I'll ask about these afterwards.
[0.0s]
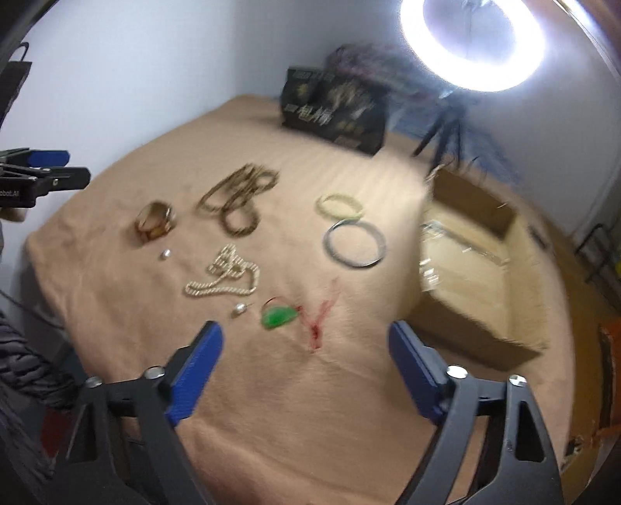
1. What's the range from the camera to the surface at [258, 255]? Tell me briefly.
253 mm, roughly.
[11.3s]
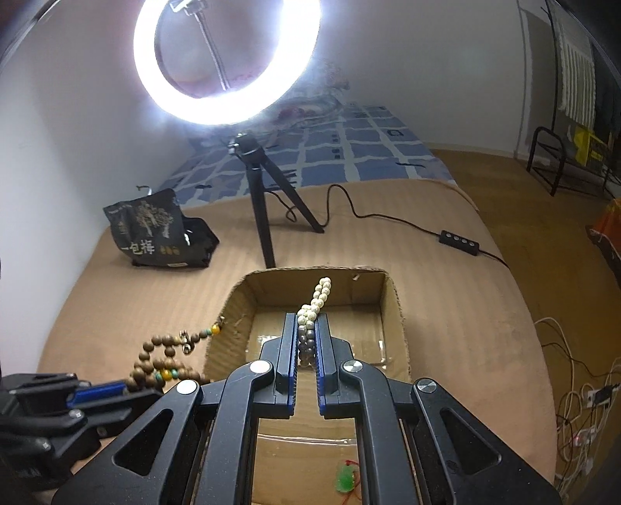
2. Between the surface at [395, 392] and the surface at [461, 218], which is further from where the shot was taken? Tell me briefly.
The surface at [461, 218], I'd say.
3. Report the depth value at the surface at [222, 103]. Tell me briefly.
Approximately 232 mm.
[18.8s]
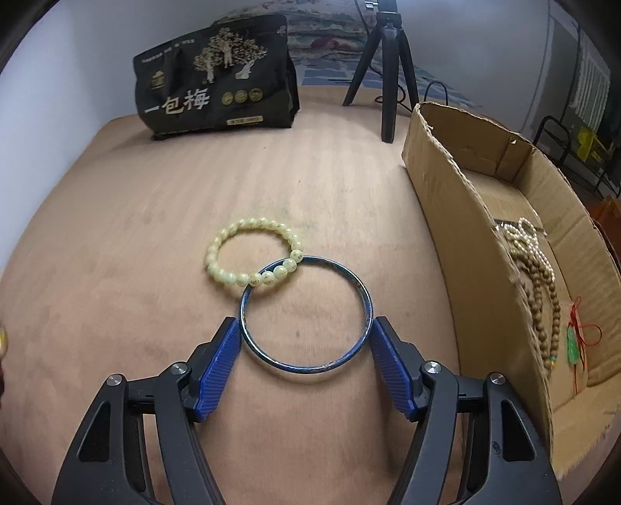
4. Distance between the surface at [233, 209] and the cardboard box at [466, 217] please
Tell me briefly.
About 155 mm, straight-line.
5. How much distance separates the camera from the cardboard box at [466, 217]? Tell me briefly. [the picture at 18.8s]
Depth: 94 mm.
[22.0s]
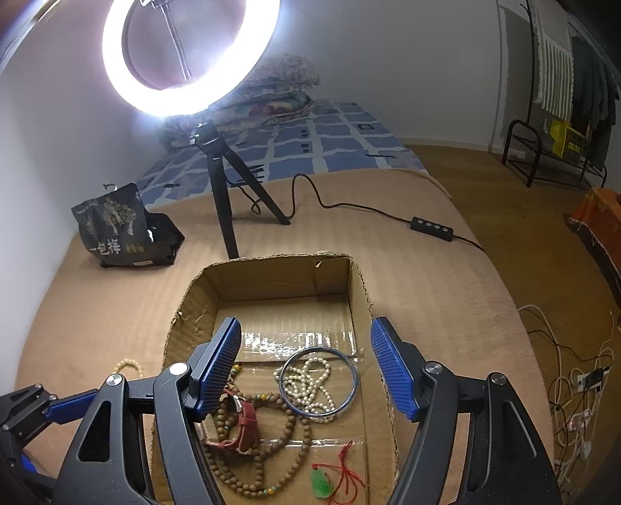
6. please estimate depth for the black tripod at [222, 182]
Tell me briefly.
It's 287 mm away.
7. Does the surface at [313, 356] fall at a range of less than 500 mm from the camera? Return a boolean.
true
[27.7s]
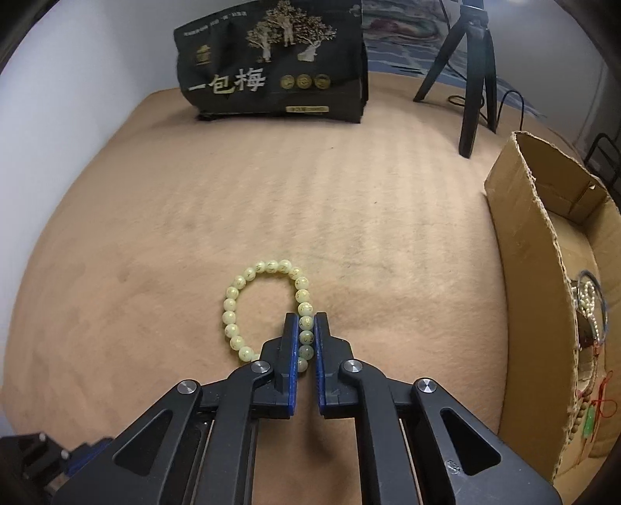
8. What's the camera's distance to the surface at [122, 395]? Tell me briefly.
Somewhere near 104 mm.
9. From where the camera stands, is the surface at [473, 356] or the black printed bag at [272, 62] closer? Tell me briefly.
Should be the surface at [473, 356].
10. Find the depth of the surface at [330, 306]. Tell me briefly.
Estimated at 125 mm.
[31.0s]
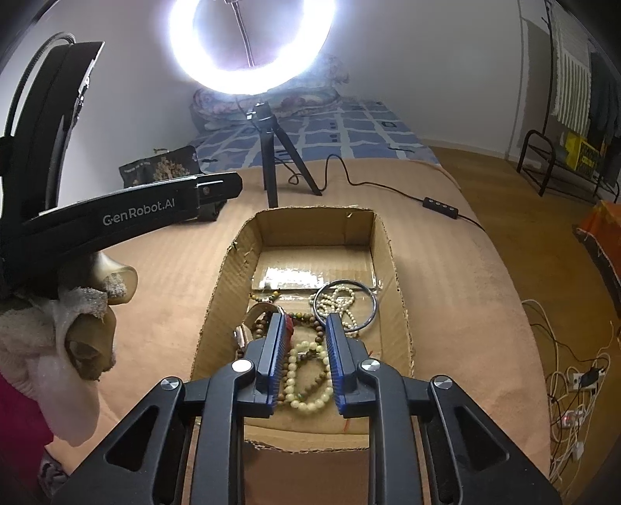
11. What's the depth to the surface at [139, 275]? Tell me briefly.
It's roughly 343 mm from the lens.
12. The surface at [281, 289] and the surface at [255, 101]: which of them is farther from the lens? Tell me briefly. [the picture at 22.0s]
I'd go with the surface at [255, 101].
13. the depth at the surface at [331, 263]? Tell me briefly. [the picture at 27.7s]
Close to 138 mm.
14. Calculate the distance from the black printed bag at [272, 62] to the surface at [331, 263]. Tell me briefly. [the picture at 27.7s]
Best guess: 221 mm.
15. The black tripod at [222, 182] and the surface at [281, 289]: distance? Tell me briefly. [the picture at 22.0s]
Looks like 158 mm.
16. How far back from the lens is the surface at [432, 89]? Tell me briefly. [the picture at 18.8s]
Around 509 mm.
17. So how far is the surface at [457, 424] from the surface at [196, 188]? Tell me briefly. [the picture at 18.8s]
approx 259 mm
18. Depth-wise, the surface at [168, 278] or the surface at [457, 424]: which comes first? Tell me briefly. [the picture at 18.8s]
The surface at [457, 424] is closer.
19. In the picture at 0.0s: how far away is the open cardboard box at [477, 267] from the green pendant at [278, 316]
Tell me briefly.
They're about 263 mm apart.
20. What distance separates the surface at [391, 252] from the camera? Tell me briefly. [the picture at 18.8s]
147 mm.
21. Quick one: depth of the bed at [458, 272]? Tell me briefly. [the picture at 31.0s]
I'd estimate 282 mm.
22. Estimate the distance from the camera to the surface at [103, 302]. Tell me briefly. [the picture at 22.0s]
Its depth is about 306 mm.
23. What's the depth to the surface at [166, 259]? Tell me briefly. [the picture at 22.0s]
I'd estimate 343 mm.
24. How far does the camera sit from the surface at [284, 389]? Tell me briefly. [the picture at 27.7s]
Its depth is about 70 mm.
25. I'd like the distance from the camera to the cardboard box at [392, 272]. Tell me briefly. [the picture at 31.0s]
Its depth is about 224 mm.
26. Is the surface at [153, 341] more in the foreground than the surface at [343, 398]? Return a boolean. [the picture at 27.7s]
false
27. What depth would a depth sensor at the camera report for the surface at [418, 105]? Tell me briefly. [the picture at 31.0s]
About 1214 mm.
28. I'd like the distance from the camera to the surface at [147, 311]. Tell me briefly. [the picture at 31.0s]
Estimated at 290 mm.
